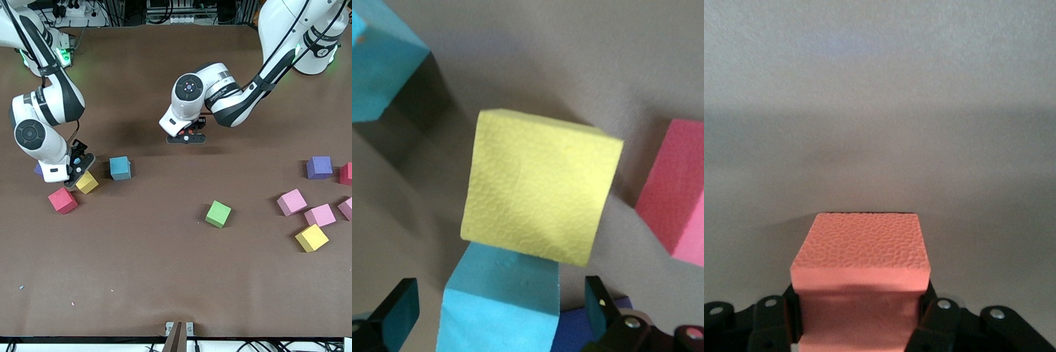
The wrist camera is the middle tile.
**What is the distance that the fingertips are from the yellow foam cube at pixel (x=538, y=184)? (Unit: inches) Roughly is fine.**
3 inches.

**What is the distance that the fingertips are from the crimson cube at pixel (x=695, y=198)? (Unit: inches) Roughly is fine.**
4 inches.

